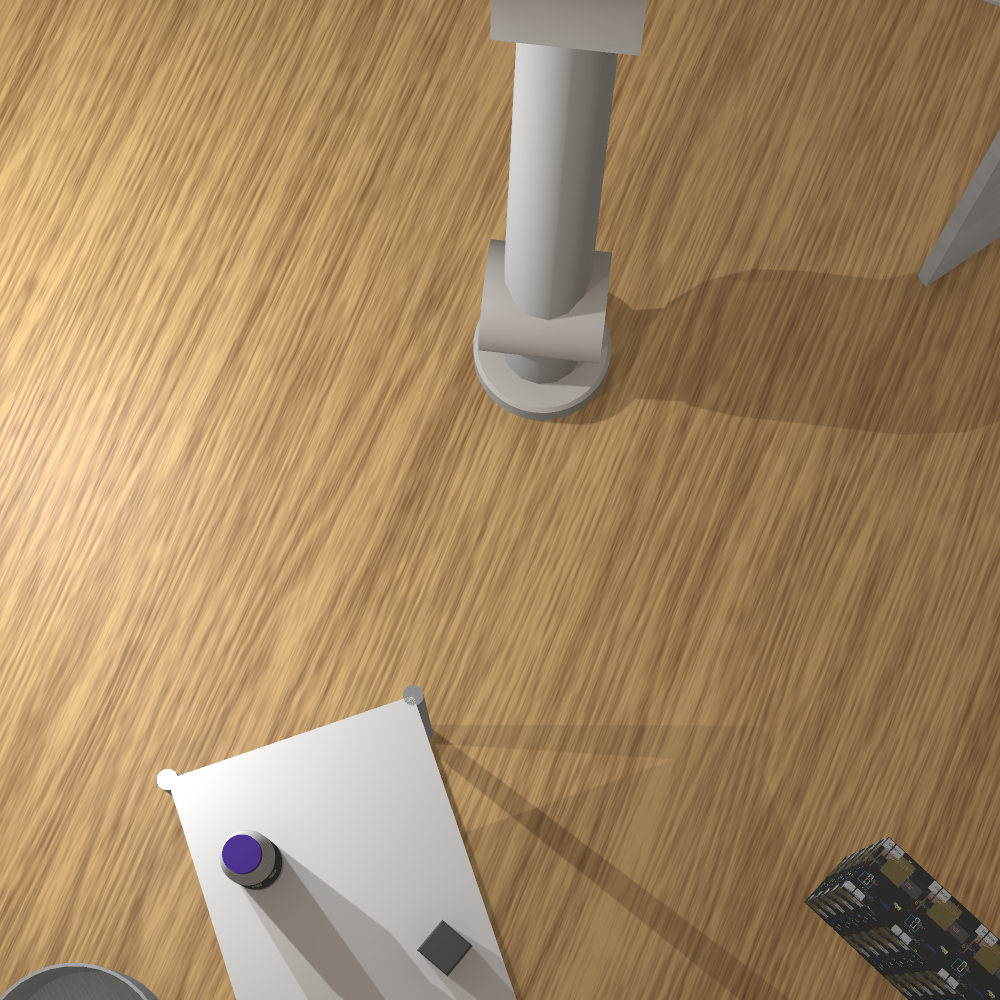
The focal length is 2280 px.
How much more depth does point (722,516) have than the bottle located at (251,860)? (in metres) 0.46 m
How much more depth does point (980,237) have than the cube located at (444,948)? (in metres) 0.37 m
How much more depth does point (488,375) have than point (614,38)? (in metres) 0.55 m
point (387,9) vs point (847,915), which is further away point (387,9)
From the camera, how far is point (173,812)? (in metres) 2.16 m
